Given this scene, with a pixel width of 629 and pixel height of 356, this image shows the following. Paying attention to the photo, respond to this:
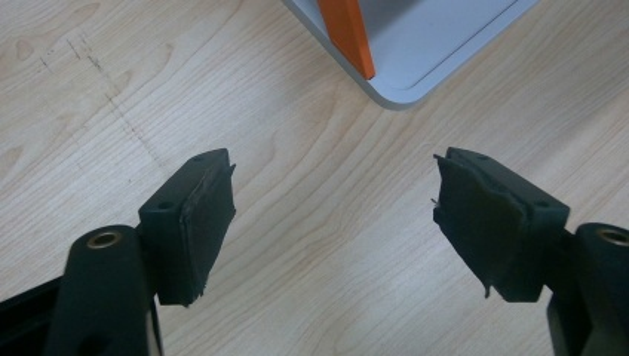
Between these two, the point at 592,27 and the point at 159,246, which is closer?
the point at 159,246

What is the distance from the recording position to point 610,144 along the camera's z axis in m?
0.22

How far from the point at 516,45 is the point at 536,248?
0.22m

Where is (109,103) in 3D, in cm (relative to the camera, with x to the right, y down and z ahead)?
(-13.8, -5.1, 21.4)

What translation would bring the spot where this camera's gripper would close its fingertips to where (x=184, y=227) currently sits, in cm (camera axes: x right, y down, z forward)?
(-3.4, 1.6, -3.5)

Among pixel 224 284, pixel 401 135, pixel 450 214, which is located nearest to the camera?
pixel 450 214

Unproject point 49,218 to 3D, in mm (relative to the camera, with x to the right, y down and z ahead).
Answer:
(-166, 25, 199)

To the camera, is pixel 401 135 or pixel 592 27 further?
pixel 592 27

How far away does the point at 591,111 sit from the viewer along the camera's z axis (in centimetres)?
22.6

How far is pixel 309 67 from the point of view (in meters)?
0.22

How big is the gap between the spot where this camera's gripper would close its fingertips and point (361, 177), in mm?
107

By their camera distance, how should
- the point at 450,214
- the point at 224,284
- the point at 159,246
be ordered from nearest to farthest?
the point at 159,246 < the point at 450,214 < the point at 224,284

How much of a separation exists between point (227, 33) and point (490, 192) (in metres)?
0.21

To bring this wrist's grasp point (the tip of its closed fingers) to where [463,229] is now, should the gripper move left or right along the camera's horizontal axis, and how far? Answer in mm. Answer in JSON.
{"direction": "right", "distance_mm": 39}

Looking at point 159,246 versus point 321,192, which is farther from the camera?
point 321,192

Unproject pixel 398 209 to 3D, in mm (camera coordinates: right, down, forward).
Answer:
(54, 20, 209)

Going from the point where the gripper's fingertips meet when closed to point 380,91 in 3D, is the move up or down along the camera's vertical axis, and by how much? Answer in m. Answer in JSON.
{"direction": "up", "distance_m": 0.052}

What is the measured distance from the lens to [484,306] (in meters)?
0.20

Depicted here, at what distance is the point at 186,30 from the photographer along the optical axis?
22.6 centimetres

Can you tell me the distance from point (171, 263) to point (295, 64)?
18.1cm

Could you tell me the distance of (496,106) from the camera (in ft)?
0.73

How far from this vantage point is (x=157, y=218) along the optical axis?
2.81 inches

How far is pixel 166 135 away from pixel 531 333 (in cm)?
26.4

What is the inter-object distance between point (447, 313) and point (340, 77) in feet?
0.55

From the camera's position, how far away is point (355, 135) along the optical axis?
0.710 ft

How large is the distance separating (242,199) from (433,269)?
0.424ft

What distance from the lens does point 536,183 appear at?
0.21 meters
